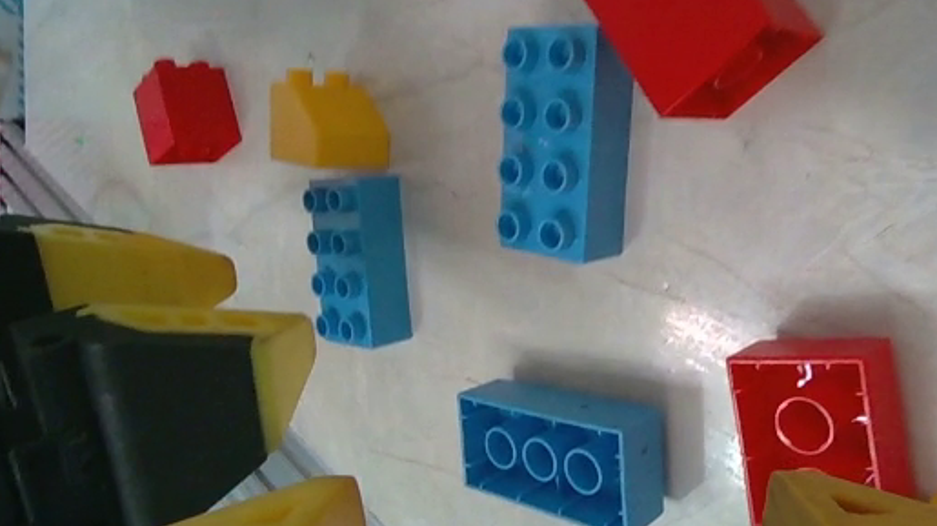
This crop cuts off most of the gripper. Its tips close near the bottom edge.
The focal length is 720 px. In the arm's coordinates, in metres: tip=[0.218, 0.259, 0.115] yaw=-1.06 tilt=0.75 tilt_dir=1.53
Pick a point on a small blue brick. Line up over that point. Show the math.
Small blue brick: at (359, 232)
Going straight down, the gripper lands at: (797, 371)
Gap right in the picture ≈ -0.161 m
Gap up in the picture ≈ 0.025 m
Picture right, in the arm's axes = (cos(yaw), sin(yaw)) = (cos(-1.06), sin(-1.06)) = (0.489, -0.872)
Picture up, in the arm's axes = (-sin(yaw), cos(yaw)) = (0.872, 0.489)
Move = gap right · picture right + gap up · picture up = -0.161 · (0.489, -0.872) + 0.025 · (0.872, 0.489) = (-0.057, 0.153) m
New position = tip + move = (0.218, 0.259) + (-0.057, 0.153) = (0.161, 0.412) m
Length of the move = √((-0.057)² + 0.153²) = 0.163 m
Lined up before the move (within 0.02 m)? 0.163 ≥ 0.02, so no
